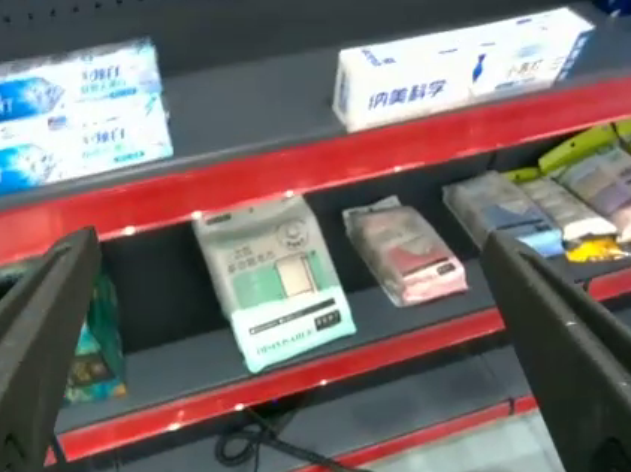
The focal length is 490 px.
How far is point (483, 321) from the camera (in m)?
0.79
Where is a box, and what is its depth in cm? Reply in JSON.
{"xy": [411, 78], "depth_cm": 38.5}
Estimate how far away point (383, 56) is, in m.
0.39
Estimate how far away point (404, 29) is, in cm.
52.1
